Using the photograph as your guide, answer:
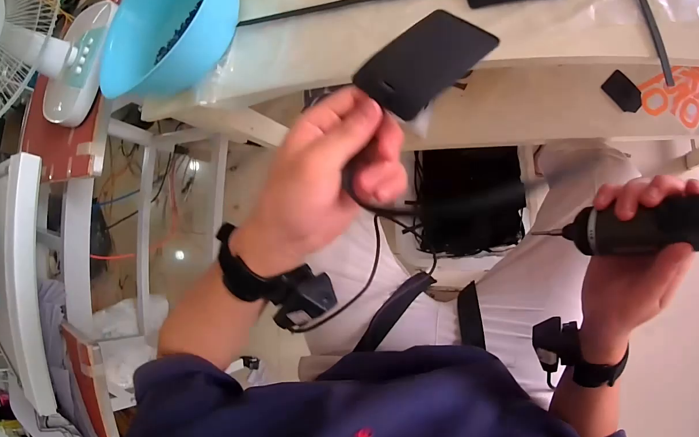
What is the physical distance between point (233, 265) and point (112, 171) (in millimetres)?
1922

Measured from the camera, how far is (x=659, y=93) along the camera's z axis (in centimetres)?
44.8

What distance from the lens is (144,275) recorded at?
124.9cm

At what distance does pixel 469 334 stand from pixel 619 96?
1.691ft

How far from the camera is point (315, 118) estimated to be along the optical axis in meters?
0.240

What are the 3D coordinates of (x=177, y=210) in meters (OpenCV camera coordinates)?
(-0.777, -0.017, 1.461)

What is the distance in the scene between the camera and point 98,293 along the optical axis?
165.7 cm

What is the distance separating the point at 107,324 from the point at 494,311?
4.672ft

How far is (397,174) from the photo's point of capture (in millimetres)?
243

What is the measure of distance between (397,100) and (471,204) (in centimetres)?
68.1

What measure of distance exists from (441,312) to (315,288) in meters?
0.268

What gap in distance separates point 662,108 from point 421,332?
607 mm

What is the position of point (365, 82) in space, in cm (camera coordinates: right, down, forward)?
(1.0, -9.3, 23.1)

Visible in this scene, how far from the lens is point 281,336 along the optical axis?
1.257 meters

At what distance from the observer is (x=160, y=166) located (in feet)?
5.110

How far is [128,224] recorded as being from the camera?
1.621 m

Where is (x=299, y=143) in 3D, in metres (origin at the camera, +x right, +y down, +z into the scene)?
(-0.035, -0.050, 0.234)

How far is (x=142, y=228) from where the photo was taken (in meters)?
1.257
